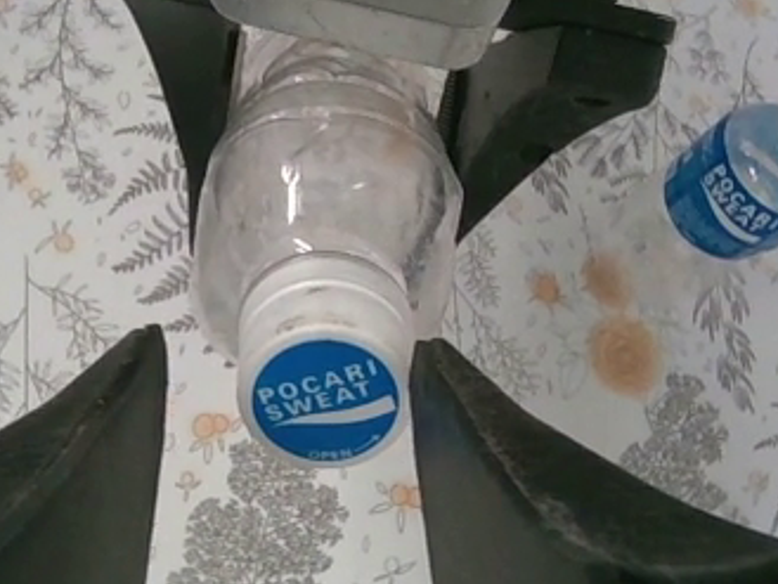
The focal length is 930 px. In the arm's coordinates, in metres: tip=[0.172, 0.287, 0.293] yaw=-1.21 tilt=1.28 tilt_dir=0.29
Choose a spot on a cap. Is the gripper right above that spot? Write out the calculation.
Cap: pixel (325, 393)
Going straight down, the gripper lands at: (286, 360)
Offset right in the image ~ 0.008 m
Offset up in the image ~ -0.004 m
Image right, in the arm's axes = (cos(yaw), sin(yaw)) = (cos(-1.21), sin(-1.21)) = (0.353, -0.936)
Image up, in the arm's axes = (-sin(yaw), cos(yaw)) = (0.936, 0.353)
Move = offset right * image right + offset up * image up = 0.008 * (0.353, -0.936) + (-0.004) * (0.936, 0.353) = (-0.001, -0.009) m
Target = tip + move = (0.172, 0.287) + (-0.001, -0.009) = (0.171, 0.278) m
Length of the move = sqrt((-0.001)**2 + (-0.009)**2) = 0.009 m
Lined up (within 0.02 m)? 0.009 < 0.02, so yes
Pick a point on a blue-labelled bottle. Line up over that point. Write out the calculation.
Blue-labelled bottle: pixel (755, 185)
Going straight down, the gripper lands at: (286, 360)
Offset right in the image ~ 0.240 m
Offset up in the image ~ 0.136 m
Image right, in the arm's axes = (cos(yaw), sin(yaw)) = (cos(-1.21), sin(-1.21)) = (0.353, -0.936)
Image up, in the arm's axes = (-sin(yaw), cos(yaw)) = (0.936, 0.353)
Move = offset right * image right + offset up * image up = 0.240 * (0.353, -0.936) + 0.136 * (0.936, 0.353) = (0.212, -0.177) m
Target = tip + move = (0.172, 0.287) + (0.212, -0.177) = (0.384, 0.110) m
Length of the move = sqrt(0.212**2 + (-0.177)**2) = 0.276 m
Already lined up (within 0.02 m)? 0.276 >= 0.02, so no
